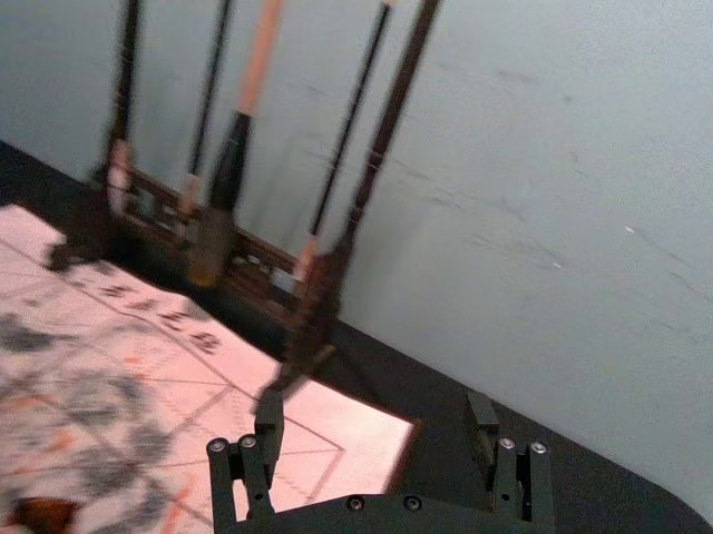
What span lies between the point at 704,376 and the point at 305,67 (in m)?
0.458

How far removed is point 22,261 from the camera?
40.1 cm

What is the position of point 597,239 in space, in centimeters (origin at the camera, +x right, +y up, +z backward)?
(21.0, 2.4, -37.6)

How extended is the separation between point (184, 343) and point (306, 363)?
0.105 metres

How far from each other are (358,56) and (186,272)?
0.920 feet

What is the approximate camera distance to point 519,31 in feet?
1.179

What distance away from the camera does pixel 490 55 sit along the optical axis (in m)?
0.372

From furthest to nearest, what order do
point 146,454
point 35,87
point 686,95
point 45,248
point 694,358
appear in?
point 35,87, point 45,248, point 694,358, point 686,95, point 146,454

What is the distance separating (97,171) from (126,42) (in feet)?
0.389

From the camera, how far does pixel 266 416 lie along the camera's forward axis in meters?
0.148

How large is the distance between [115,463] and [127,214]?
0.779ft

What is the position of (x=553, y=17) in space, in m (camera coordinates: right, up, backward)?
(0.160, 0.201, -0.349)

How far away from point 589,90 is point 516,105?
5.6cm

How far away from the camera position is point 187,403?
316 mm

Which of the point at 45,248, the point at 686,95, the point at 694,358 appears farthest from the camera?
the point at 45,248

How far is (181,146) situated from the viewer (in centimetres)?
51.2

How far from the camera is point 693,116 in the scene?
331mm

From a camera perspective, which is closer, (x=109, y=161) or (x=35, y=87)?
(x=109, y=161)

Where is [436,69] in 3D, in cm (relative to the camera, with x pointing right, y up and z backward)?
(7.4, 17.7, -39.0)

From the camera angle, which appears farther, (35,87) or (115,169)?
(35,87)

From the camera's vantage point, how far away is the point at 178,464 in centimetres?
27.4

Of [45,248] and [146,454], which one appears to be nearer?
[146,454]

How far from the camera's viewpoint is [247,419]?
323mm
